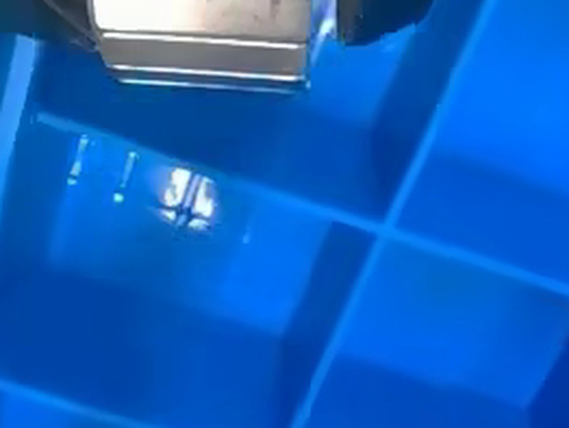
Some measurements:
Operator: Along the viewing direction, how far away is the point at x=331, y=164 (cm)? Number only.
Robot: 14.6
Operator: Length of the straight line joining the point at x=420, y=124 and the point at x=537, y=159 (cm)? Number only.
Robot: 4.2
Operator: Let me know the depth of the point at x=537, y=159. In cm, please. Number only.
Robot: 16.5
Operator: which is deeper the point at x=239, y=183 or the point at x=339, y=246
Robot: point at x=339, y=246
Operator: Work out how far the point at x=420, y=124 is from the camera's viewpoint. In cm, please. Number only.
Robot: 13.4
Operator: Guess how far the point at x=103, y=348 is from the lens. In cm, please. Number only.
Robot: 16.8
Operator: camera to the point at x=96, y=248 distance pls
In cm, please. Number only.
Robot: 18.0
